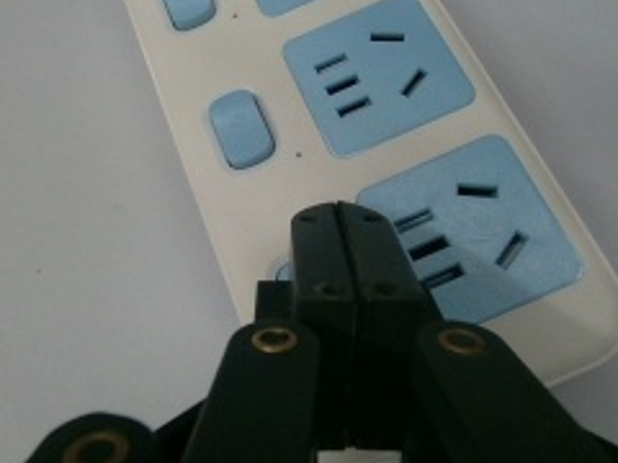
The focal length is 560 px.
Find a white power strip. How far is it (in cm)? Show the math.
Location: (333, 101)
Opposite edges: (207, 225), (473, 53)
Size in the image = sqrt((473 - 207)**2 + (225 - 53)**2) = 317 px
Actual size ~ 7.0 cm
Distance = focal length * actual size / size in the image = 560 * 7.0 / 317 = 12.4 cm
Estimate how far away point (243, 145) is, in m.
0.124
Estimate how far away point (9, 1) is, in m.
0.190
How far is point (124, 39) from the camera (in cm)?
17.7
